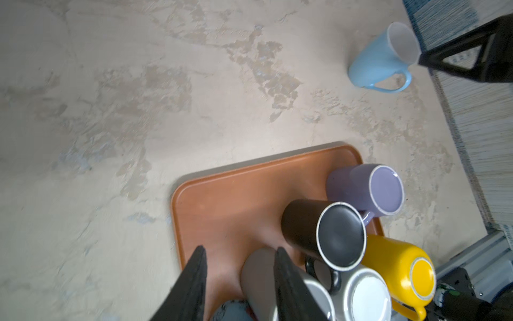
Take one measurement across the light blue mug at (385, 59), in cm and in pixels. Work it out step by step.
Physical size ≈ 10.6 cm
Edge pixels: (369, 44), (410, 83)
Size in the image = √((410 - 369)² + (83 - 44)²) = 57 px
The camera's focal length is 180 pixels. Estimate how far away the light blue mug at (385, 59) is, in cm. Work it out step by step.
Distance = focal length · physical size / size in the image = 180 · 10.6 / 57 = 33.5 cm
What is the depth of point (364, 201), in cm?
28.1
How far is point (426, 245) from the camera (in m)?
0.40
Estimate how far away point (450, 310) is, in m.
0.33
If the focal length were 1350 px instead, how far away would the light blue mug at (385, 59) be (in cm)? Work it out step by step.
Distance = focal length · physical size / size in the image = 1350 · 10.6 / 57 = 251.1 cm
